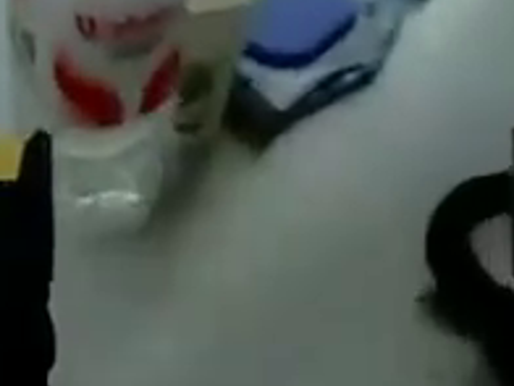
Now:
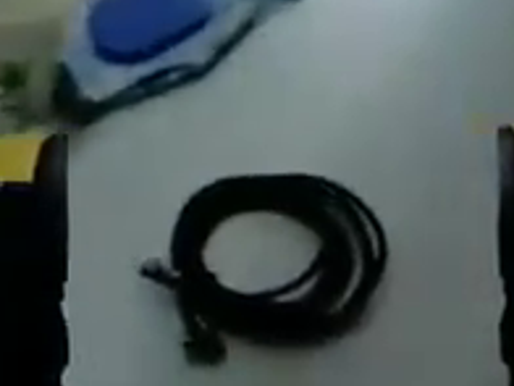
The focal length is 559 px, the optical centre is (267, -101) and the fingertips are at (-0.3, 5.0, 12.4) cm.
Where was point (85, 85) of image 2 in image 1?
[266, 91]
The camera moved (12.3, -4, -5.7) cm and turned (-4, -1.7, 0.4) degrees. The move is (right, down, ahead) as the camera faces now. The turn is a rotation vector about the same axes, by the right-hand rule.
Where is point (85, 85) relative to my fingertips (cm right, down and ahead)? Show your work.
In image 1: (266, 91)
Lens distortion: too large to triangulate
Depth by eye ~ 33.2 cm
Right of the camera ~ -11.7 cm
Down from the camera ~ 11.9 cm
Offset = (right, down, depth) - fingertips = (-11.7, 11.9, 33.2) - (-0.3, 5.0, 12.4) = (-11.4, 6.9, 20.8) cm
Between the fingers? no
